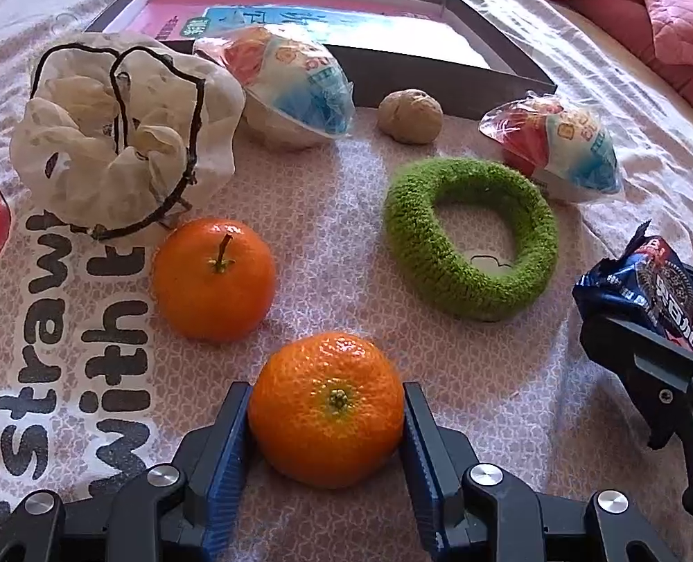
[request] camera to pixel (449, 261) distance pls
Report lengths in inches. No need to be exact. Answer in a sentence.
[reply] The camera sees pixel (449, 261) at a depth of 6 inches.
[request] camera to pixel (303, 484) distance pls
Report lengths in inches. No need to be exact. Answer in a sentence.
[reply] The camera sees pixel (303, 484) at a depth of 4 inches.
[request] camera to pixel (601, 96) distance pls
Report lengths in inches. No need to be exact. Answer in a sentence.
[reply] The camera sees pixel (601, 96) at a depth of 14 inches.
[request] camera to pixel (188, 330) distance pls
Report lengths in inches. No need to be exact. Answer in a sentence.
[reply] The camera sees pixel (188, 330) at a depth of 5 inches.
